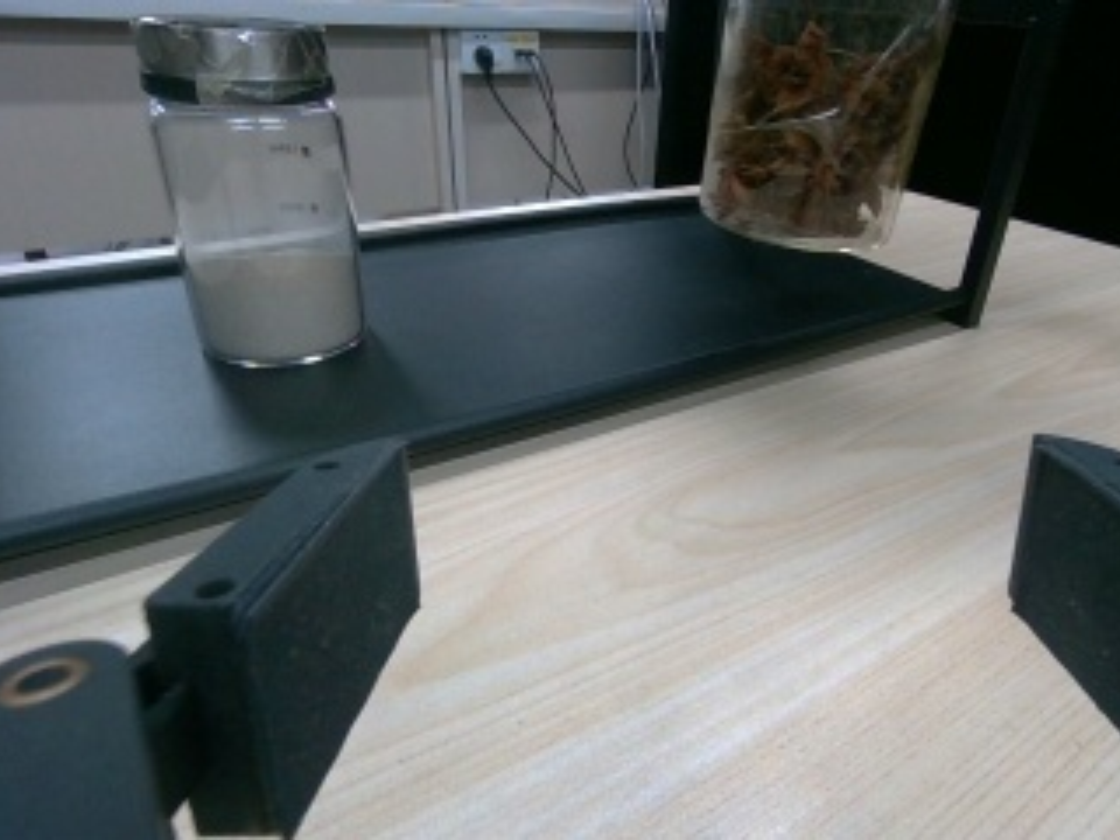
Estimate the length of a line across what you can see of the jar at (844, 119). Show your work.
Physical size ≈ 6.4 cm
Edge pixels: (711, 97), (918, 132)
Apparent size = √((918 − 711)² + (132 − 97)²) = 210 px
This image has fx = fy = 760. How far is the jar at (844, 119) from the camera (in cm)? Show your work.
Distance from the camera = focal length × physical size / apparent size = 760 × 6.4 / 210 = 23.2 cm
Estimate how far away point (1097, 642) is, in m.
0.084
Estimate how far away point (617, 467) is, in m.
0.237
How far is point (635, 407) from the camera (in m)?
0.271
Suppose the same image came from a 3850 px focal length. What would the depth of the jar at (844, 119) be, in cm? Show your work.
Distance from the camera = focal length × physical size / apparent size = 3850 × 6.4 / 210 = 117.3 cm
